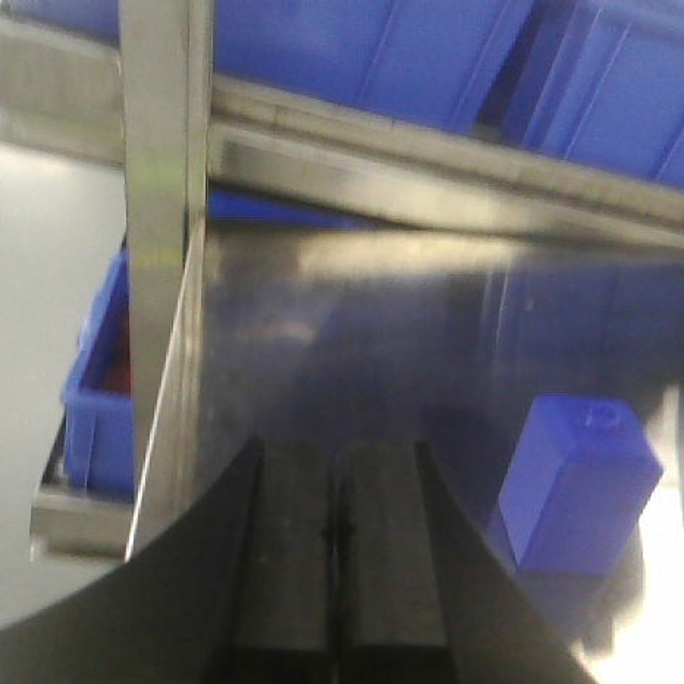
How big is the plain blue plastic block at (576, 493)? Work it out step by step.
Real size: about 8.4 cm
Edges: (549, 571), (610, 400)
Size in pixels = sqrt((610 - 549)^2 + (571 - 400)^2) = 182 px
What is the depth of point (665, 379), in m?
0.494
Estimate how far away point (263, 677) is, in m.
0.072
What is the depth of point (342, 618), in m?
0.078
